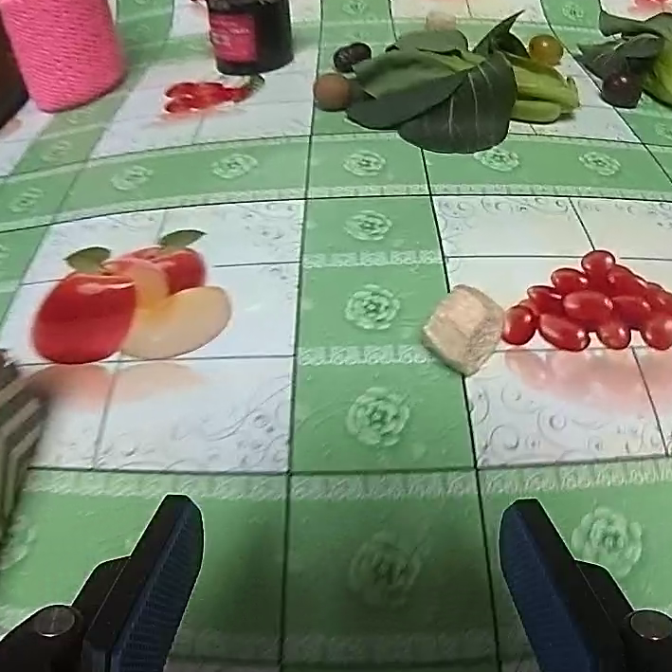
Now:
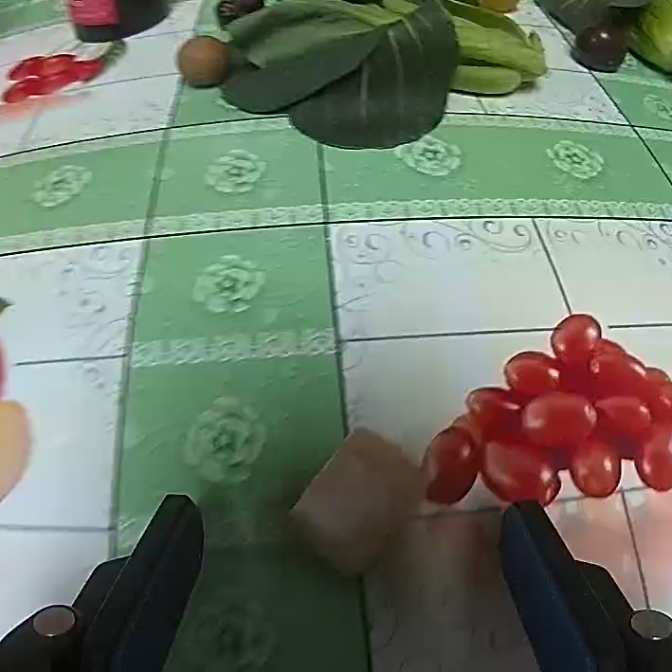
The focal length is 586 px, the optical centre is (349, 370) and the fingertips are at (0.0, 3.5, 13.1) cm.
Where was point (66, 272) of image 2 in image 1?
[248, 216]
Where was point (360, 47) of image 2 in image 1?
[448, 85]
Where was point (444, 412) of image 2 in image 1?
[513, 296]
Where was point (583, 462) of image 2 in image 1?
[605, 329]
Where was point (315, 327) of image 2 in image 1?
[428, 249]
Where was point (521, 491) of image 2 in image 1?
[564, 342]
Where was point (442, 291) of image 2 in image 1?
[508, 234]
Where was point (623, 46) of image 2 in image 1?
[639, 88]
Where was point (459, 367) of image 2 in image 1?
[521, 273]
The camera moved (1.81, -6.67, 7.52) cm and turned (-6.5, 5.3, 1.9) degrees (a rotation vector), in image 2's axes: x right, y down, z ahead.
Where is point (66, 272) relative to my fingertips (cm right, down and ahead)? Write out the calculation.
In image 1: (248, 216)
Lens distortion: large, but it mostly cancels out here
With the camera's turn undone = (248, 216) rotated by (6.5, -5.3, -1.9) degrees = (180, 143)
Shift in y = 143 - 272 = -129 px
Pixels from centre = 143 - 370 = -227 px
Depth = (focal length * move down - pixels from centre * move ahead) / shift = (586 * (-6.67) - (-227) * 7.52) / (-129) = (-3908.62 - (-1707.04)) / (-129) = -2201.58 / (-129) = 17.1 cm
Right of the camera ≈ -9.1 cm
Down from the camera ≈ -3.2 cm
Offset = (right, down, depth) - fingertips = (-9.1, -3.2, 17.1) - (0.0, 3.5, 13.1) = (-9.1, -6.7, 4.0) cm
Between the fingers? no
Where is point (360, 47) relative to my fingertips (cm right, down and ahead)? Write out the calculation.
In image 1: (448, 85)
Lens distortion: too large to triangulate
Depth ≈ 19.4 cm
Right of the camera ≈ 0.4 cm
Down from the camera ≈ -12.0 cm
Offset = (right, down, depth) - fingertips = (0.4, -12.0, 19.4) - (0.0, 3.5, 13.1) = (0.4, -15.5, 6.3) cm
Between the fingers? no
